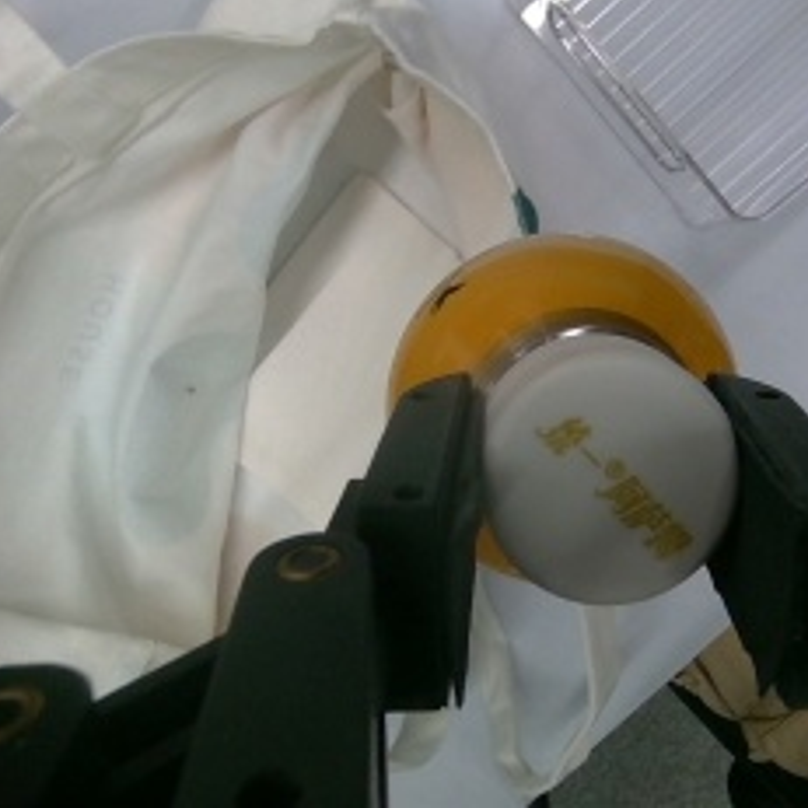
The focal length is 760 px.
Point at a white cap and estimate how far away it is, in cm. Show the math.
Location: (606, 424)
Endpoints: (608, 337), (608, 603)
Size in the image = 603 − 337 = 266 px
Actual size ≈ 3.2 cm
Depth = focal length × actual size / size in the image = 760 × 3.2 / 266 = 9.1 cm
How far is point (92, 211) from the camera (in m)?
0.313
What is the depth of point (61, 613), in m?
0.329
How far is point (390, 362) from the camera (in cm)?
38.1
